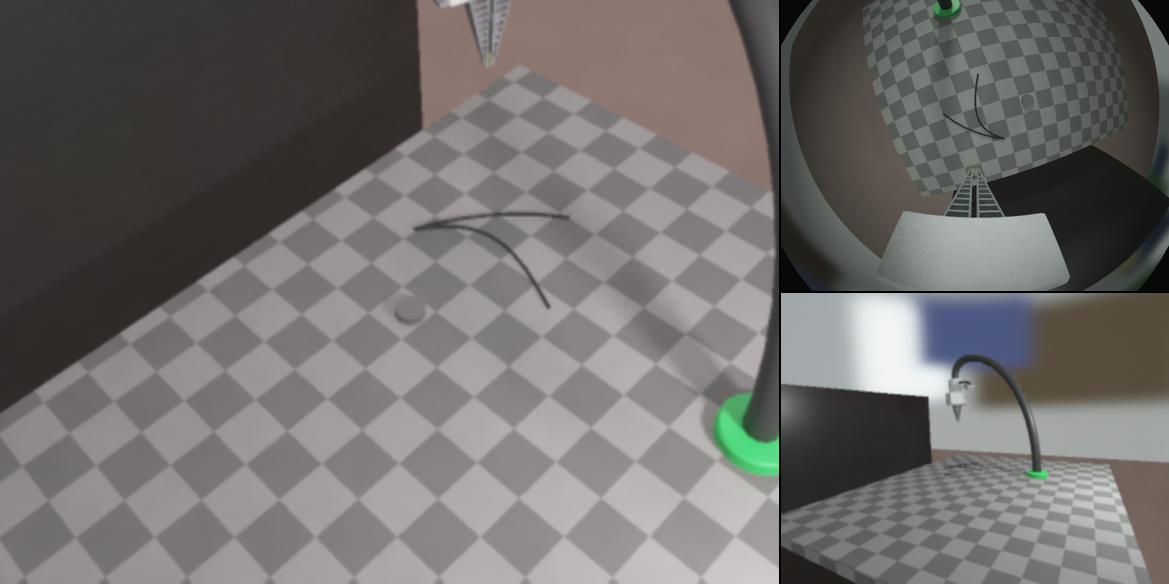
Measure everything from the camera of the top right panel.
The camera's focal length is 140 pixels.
- Can you tell me whether the cap seen at column 1027, row 100 or point column 966, row 171 is closer to the camera?
- The cap seen at column 1027, row 100.
- Which one is more distant from the lens: point column 939, row 29 or point column 932, row 189?
- Point column 932, row 189.
- Would you say point column 860, row 196 or point column 1004, row 76 is farther from the camera?
- Point column 860, row 196.
- please estimate depth for point column 920, row 25
[mm] No need to be exact.
- 295 millimetres.
- What is the direct line distance between the cap seen at column 1027, row 100 and point column 860, row 196? [mm] No need to be exact.
- 2583 millimetres.
- Does point column 1044, row 62 fall at a range of less than 200 millimetres from the camera? (yes/no)
- No.
